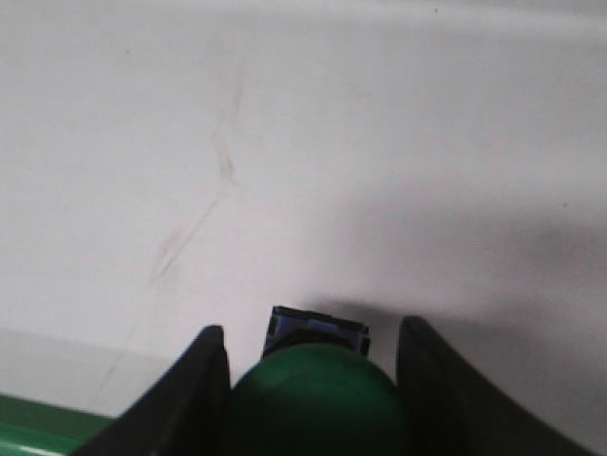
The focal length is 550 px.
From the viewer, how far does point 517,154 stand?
0.647 feet

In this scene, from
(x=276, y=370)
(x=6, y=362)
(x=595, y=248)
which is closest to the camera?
(x=276, y=370)

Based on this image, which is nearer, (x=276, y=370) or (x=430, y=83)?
(x=276, y=370)

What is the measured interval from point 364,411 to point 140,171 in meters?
0.152

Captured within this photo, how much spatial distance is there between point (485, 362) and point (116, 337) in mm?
135

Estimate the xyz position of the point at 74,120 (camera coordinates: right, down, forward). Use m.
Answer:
(-0.091, -0.043, 0.220)

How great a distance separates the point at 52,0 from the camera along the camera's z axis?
0.224m

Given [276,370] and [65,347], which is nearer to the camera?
[276,370]

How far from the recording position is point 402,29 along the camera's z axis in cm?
20.5

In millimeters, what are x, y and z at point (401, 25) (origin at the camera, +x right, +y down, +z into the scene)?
(37, -76, 205)

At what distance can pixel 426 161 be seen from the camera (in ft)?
0.659

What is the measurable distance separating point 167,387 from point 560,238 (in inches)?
6.12

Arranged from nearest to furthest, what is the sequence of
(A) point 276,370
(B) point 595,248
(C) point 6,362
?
(A) point 276,370 < (B) point 595,248 < (C) point 6,362

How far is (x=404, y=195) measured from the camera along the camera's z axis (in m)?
0.201

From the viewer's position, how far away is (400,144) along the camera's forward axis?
0.202 m

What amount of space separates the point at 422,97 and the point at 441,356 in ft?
0.426

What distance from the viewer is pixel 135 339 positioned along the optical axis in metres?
0.209

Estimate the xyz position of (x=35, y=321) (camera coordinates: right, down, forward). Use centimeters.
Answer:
(-10.3, 3.6, 21.4)

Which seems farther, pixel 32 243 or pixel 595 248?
pixel 32 243

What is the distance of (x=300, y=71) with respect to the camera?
8.24 inches

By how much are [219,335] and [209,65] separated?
136 millimetres

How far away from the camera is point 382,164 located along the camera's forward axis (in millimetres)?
203
